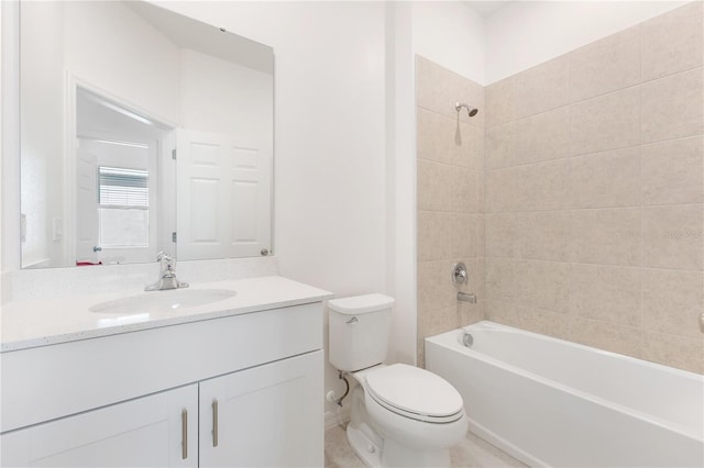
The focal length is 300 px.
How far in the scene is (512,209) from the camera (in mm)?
2084

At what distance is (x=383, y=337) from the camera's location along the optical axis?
5.22ft

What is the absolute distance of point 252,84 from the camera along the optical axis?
1.45 m

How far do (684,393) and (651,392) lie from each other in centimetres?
12

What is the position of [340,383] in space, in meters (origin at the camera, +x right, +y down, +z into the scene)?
(-0.07, 0.86, 1.72)

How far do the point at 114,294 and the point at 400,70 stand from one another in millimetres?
1884

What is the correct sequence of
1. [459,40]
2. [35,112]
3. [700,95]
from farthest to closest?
[459,40], [700,95], [35,112]

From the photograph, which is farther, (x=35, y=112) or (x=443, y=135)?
(x=443, y=135)

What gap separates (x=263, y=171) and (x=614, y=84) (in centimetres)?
194

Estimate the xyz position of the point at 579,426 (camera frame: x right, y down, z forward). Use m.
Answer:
(0.96, 0.81, 1.27)

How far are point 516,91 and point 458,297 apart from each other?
1.46 meters

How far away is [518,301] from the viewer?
2051 mm

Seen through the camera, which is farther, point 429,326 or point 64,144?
point 429,326

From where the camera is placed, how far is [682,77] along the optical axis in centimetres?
143

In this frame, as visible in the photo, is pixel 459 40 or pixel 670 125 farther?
pixel 459 40

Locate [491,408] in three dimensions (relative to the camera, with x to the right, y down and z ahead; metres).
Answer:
(0.73, 0.91, 1.58)

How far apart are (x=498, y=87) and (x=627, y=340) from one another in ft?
5.77

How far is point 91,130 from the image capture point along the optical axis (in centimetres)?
113

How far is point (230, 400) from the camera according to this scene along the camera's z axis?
90 cm

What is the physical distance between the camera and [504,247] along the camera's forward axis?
7.00ft

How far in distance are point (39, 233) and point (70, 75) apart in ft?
1.91

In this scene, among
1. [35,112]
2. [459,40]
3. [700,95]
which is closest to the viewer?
[35,112]

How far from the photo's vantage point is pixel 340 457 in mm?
1476
